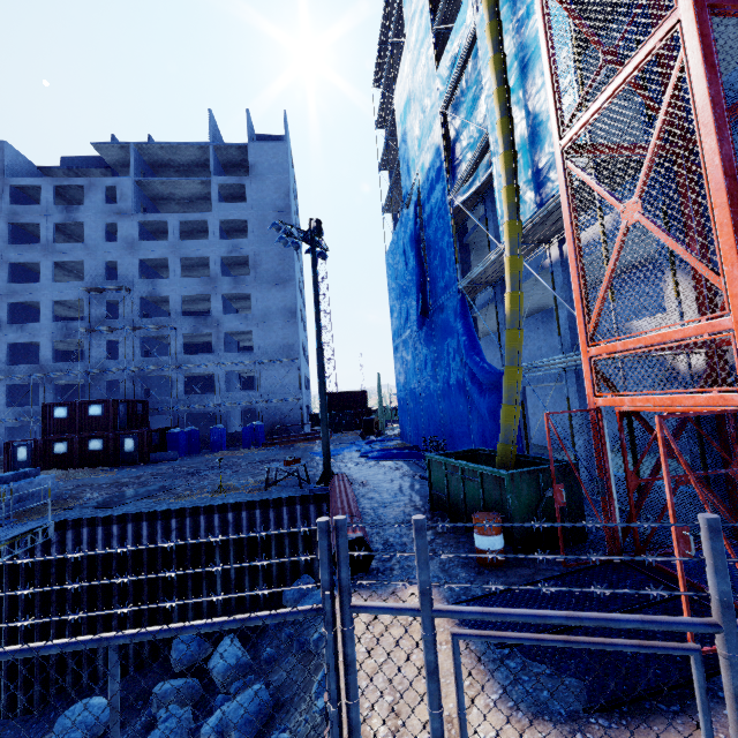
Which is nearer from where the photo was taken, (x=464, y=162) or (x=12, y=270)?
(x=464, y=162)

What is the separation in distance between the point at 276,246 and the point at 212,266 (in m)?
6.87

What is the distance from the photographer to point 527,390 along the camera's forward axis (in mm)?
21797

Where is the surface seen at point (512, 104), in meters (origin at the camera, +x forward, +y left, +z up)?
(10.63, -4.14, 7.63)

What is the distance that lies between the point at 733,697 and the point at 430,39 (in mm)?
22818

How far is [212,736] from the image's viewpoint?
7.84 meters

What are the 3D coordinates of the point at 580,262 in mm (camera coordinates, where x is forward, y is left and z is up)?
(6781, -3889, 1960)

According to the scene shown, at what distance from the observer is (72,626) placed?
12.8 m

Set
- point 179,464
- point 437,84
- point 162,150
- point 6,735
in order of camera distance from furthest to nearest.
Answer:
point 162,150 > point 179,464 > point 437,84 > point 6,735

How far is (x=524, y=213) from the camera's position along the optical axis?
1041 cm

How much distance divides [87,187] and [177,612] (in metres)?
42.7

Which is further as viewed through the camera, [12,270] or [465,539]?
[12,270]

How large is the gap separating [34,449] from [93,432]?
13.9 ft

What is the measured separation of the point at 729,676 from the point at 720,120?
5.75m

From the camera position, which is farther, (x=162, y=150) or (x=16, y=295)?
(x=162, y=150)

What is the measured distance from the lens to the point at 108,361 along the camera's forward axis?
36.2 m

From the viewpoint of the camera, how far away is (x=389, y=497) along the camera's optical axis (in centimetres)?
1288

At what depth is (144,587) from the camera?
43.2 feet

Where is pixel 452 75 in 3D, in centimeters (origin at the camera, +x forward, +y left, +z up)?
(1479, -335, 1176)

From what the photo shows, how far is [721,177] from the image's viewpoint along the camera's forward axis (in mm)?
4305

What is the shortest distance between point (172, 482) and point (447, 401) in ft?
49.1

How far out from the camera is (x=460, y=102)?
15305 millimetres

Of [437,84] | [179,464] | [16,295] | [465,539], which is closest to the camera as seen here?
[465,539]
